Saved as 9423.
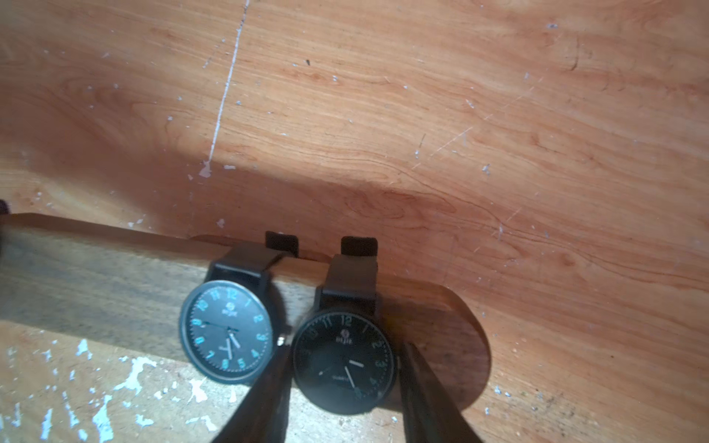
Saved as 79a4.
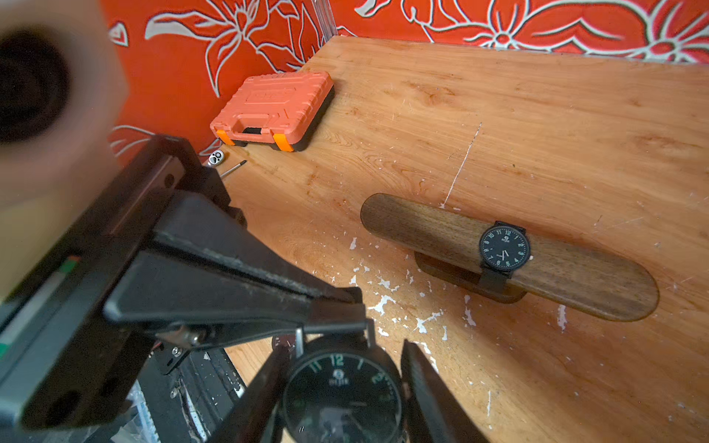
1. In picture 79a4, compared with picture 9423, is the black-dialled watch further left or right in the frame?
right
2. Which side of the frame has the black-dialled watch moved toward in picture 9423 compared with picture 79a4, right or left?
left
